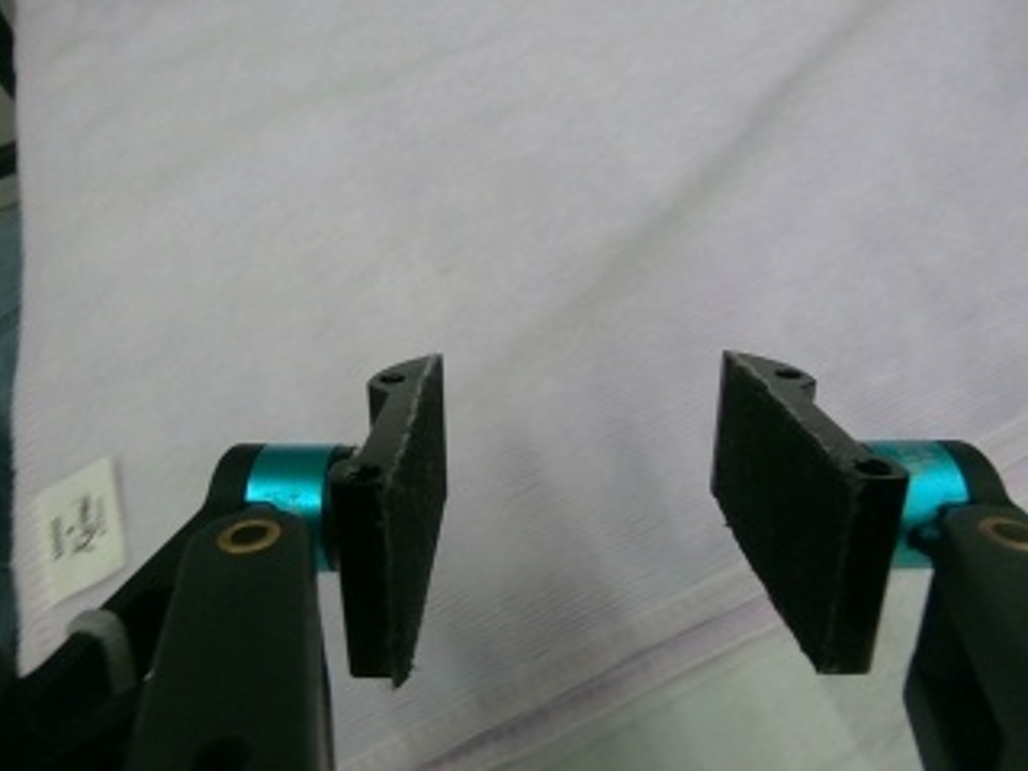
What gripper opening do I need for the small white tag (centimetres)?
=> 1.8cm
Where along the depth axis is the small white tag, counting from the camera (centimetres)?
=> 15.6cm
